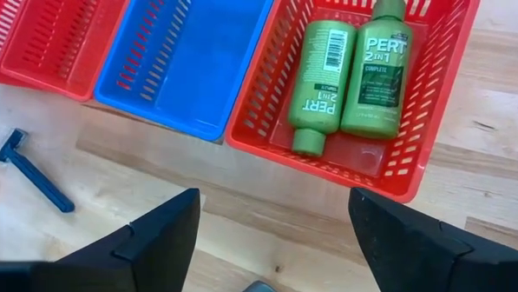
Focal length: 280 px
**Question:** Can you tell how far the blue-handled razor at <31, 174> is from the camera, in centimetres?
**Answer:** 28.0cm

**Question:** How far do I shift left or right to line up with the blue-handled razor at <31, 174>, in centimetres?
**Answer:** 23.4cm left

